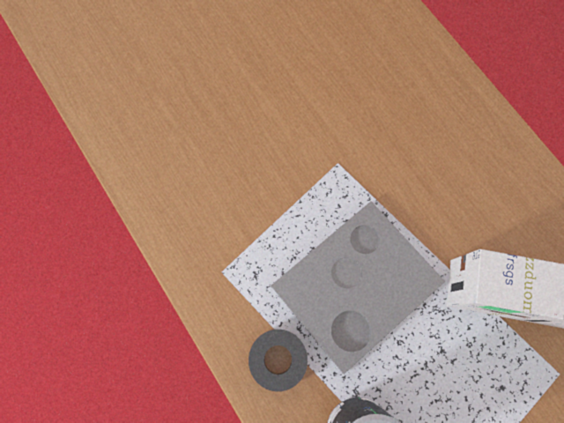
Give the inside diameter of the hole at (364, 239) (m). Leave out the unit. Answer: 0.036
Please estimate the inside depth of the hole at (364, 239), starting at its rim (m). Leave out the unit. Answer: 0.006
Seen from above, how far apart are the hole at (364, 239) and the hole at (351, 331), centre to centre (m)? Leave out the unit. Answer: 0.111
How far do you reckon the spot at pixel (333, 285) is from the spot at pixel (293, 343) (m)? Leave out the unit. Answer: 0.084
